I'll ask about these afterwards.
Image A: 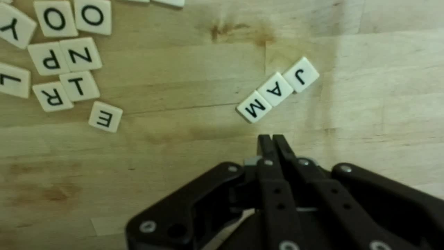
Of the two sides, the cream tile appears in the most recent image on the left.
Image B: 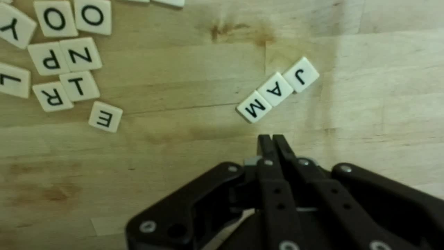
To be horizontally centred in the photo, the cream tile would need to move right.
